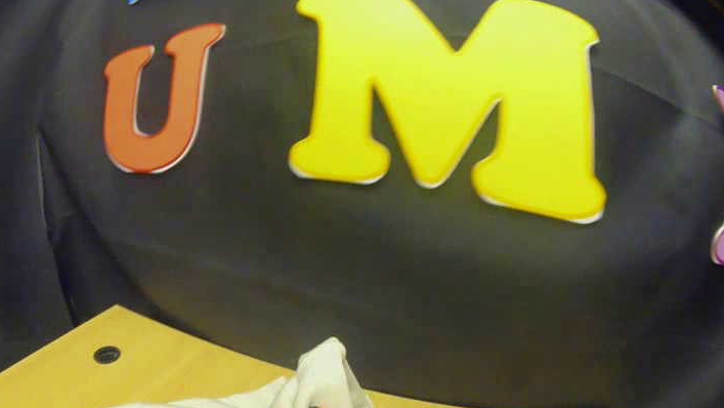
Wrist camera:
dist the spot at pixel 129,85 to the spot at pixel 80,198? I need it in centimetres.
Looks like 30.8 centimetres.
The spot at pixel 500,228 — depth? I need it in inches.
About 13.8 inches.
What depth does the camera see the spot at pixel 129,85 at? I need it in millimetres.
Maybe 447 millimetres.
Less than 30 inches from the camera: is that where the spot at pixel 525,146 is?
Yes.
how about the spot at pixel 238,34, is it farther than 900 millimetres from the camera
No.
